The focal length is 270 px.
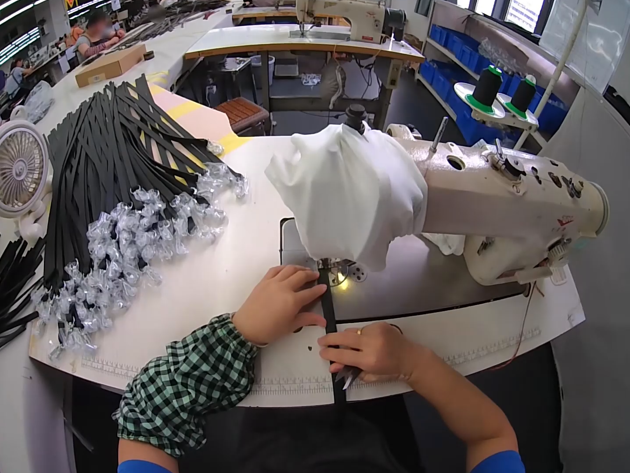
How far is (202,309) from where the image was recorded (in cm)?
35.7

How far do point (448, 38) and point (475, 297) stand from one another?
272.9 cm

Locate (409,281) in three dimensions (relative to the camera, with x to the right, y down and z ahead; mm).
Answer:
(152, 72, 412)

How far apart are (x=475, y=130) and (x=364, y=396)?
6.691 feet

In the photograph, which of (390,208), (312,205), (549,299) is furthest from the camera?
(549,299)

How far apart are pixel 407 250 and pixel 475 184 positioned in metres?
0.225

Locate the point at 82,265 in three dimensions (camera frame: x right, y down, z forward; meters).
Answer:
(-0.408, 0.053, 0.342)

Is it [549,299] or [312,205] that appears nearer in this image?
[312,205]

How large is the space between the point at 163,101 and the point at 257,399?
2.811 ft

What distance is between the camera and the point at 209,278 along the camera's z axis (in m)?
0.381

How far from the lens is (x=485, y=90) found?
40.7cm

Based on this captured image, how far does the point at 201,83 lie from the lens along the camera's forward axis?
1826 millimetres

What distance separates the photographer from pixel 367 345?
295 mm

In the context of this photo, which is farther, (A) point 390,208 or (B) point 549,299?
(B) point 549,299

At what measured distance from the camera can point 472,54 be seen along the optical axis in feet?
5.065

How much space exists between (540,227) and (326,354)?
0.343 m

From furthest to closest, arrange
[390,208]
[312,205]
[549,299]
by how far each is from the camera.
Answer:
[549,299]
[312,205]
[390,208]

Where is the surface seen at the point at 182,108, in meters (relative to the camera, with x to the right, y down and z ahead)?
(-0.383, -0.369, 0.651)

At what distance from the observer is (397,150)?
0.232m

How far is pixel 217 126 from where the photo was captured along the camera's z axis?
602 millimetres

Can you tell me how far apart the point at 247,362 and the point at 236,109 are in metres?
1.131

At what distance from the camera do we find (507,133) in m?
1.563
